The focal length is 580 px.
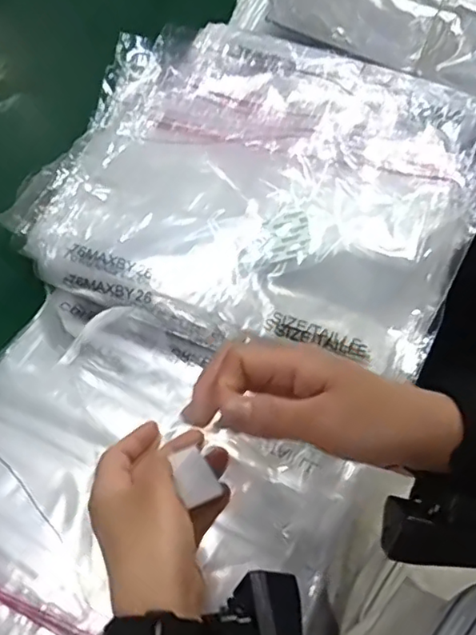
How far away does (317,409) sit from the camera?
0.956ft

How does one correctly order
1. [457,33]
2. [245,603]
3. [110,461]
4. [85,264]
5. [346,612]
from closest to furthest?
[245,603], [110,461], [85,264], [346,612], [457,33]

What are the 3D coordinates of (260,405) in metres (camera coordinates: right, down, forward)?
(0.011, 0.045, 0.295)

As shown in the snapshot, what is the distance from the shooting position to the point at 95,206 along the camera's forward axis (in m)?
0.46

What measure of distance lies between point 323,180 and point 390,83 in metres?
0.15

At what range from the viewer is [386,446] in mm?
294

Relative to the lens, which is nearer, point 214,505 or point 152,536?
point 152,536

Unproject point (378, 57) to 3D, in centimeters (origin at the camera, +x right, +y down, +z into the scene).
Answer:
(12.7, -23.6, 55.0)

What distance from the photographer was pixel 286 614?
0.933 feet

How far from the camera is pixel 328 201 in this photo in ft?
1.46

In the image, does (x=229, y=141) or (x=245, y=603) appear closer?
(x=245, y=603)

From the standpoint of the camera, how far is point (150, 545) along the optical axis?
0.28 m

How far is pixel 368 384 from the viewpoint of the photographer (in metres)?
0.30

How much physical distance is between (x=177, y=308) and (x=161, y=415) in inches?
3.05

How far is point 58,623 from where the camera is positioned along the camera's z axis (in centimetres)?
33.6

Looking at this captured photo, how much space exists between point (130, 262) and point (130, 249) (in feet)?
0.03

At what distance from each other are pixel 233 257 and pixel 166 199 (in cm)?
7.9

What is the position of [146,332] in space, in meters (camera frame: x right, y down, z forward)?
(-0.069, 0.012, 0.438)

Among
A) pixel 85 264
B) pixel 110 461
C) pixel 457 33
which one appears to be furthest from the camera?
pixel 457 33

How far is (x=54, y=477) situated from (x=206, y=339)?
14.2cm

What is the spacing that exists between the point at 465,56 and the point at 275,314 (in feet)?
1.01

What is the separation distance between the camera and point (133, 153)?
0.51 meters

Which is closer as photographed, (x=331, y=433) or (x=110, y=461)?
(x=331, y=433)
